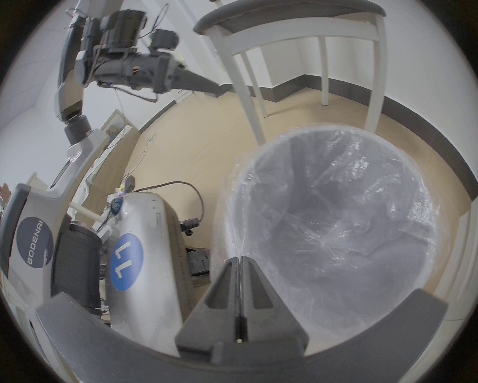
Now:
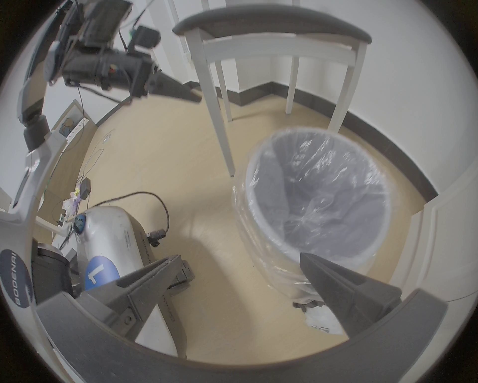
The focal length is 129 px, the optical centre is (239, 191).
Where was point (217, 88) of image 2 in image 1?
[250, 87]
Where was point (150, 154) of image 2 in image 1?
[190, 153]
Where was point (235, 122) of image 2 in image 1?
[270, 117]
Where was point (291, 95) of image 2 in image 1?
[325, 86]
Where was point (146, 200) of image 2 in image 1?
[183, 191]
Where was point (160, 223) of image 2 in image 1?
[196, 213]
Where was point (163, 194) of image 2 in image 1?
[200, 186]
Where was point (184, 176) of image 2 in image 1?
[220, 171]
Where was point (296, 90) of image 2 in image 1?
[329, 81]
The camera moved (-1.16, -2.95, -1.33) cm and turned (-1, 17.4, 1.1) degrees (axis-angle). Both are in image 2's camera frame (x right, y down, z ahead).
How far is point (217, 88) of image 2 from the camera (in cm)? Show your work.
Match in image 1: (250, 87)
Lens distortion: too large to triangulate
Depth by eye ≈ 77.0 cm
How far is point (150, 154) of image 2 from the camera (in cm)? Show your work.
Match in image 1: (190, 153)
Lens distortion: too large to triangulate
Depth by eye ≈ 63.1 cm
